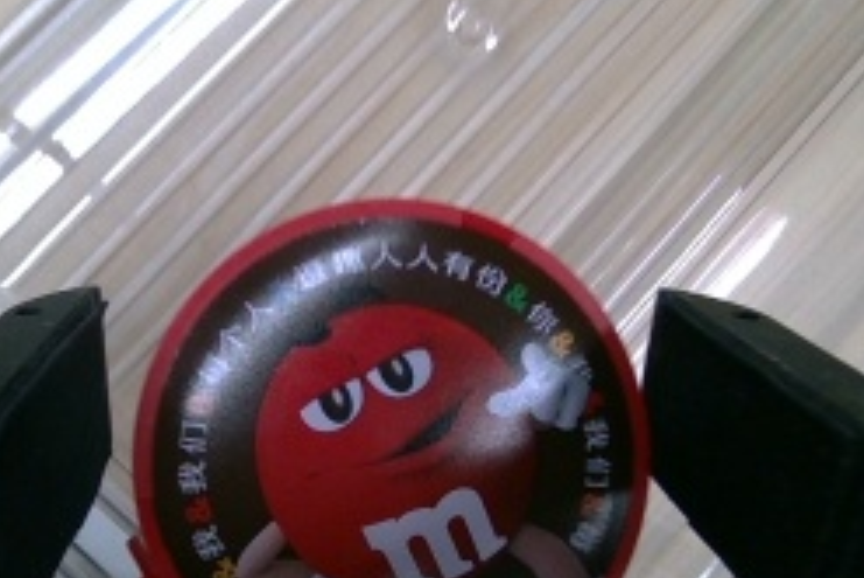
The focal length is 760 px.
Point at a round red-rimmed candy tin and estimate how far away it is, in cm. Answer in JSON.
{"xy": [390, 432], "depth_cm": 8.2}
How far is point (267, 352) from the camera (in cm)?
8.2
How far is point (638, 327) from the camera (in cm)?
17.8
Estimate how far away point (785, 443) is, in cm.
7.5
